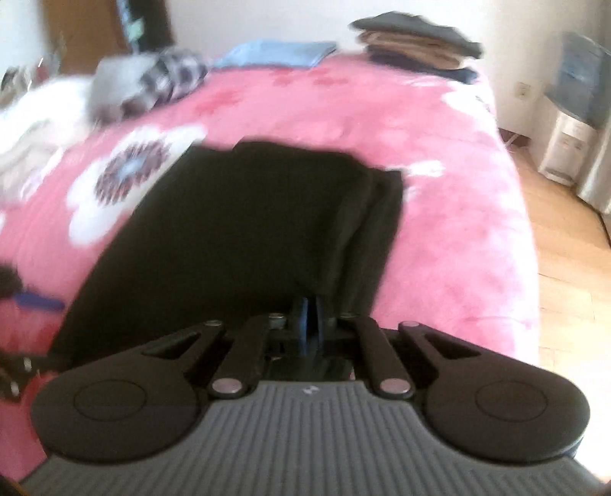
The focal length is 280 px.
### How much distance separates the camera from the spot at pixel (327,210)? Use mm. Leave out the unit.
210

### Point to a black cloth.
(248,237)

